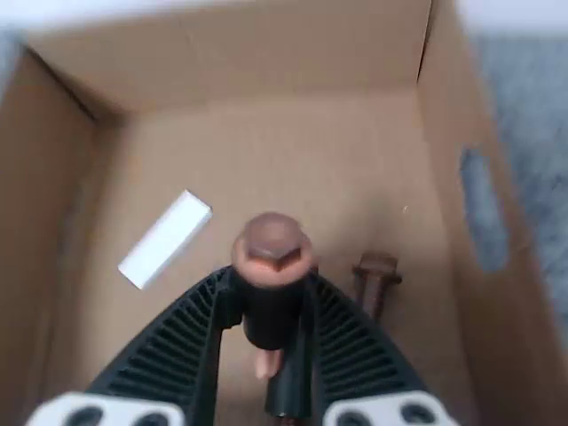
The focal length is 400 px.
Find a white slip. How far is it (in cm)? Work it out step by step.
Position in the image: (166, 240)
Edge pixels: (129, 279), (201, 200)
Apparent span = √((201 - 129)² + (279 - 200)²) = 107 px
Real span ≈ 5.2 cm
Depth = focal length × real span / apparent span = 400 × 5.2 / 107 = 19.4 cm
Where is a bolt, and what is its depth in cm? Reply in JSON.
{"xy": [271, 253], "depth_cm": 10.2}
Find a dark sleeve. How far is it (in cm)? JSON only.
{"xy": [267, 324], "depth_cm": 12.0}
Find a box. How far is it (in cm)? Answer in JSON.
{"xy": [267, 53], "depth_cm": 20.1}
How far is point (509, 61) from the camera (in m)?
0.23
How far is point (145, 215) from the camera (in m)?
0.21
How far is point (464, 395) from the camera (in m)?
0.15
